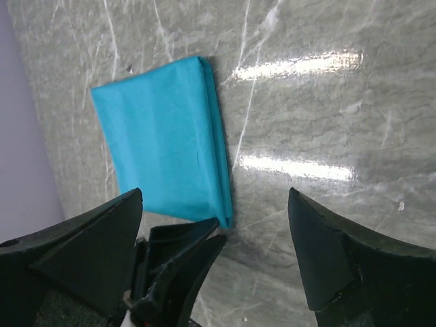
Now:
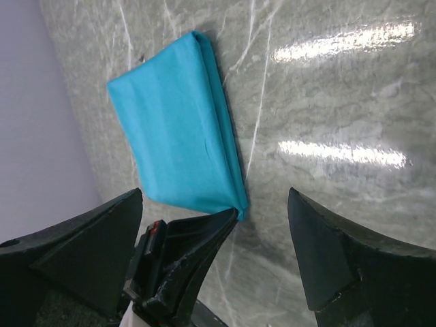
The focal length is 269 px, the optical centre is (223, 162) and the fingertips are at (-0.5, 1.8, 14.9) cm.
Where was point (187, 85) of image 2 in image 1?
[185, 101]
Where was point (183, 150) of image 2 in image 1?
[173, 160]
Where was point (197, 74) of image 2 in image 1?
[197, 93]
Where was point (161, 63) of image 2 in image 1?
[158, 79]
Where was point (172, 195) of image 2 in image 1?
[156, 202]
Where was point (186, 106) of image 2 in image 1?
[181, 119]
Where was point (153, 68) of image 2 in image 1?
[149, 82]
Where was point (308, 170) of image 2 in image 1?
[287, 172]
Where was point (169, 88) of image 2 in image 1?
[164, 102]
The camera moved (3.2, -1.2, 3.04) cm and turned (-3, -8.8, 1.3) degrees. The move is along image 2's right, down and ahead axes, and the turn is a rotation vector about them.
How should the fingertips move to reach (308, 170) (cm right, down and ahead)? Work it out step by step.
Match in image 1: (287, 172)
Lens distortion: small
Without the rotation = (287, 172) rotated by (3, 8.8, -1.3) degrees = (333, 156)
Disparity in x = 333 - 308 = 25 px
Pixels from centre = 333 - 223 = 110 px
Depth = (focal length · move right - pixels from centre · move ahead) / disparity = (269 · 3.2 - 110 · 3.04) / 25 = (860.8 - 334.4) / 25 = 526.4 / 25 = 21.1 cm
Right of the camera = (x - centre x) · depth / focal length = (308 - 223) · 21.1 / 269 = 6.7 cm
Down from the camera = (y - centre y) · depth / focal length = (170 - 162) · 21.1 / 269 = 0.6 cm
Offset = (right, down, depth) - fingertips = (6.7, 0.6, 21.1) - (-0.5, 1.8, 14.9) = (7.2, -1.2, 6.2) cm
Between the fingers? no
